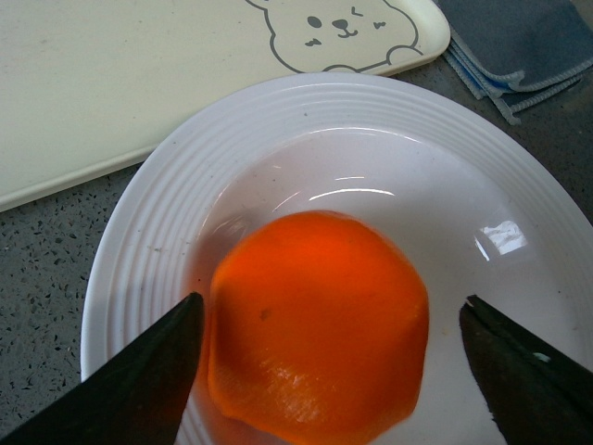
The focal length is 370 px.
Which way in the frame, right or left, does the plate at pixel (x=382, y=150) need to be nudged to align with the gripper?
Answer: left
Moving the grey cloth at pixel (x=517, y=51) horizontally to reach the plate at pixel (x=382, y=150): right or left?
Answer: left
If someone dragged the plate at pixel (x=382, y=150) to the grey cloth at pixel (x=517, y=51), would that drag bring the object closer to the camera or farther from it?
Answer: farther
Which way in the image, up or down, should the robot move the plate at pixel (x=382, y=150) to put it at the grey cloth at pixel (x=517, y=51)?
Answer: up
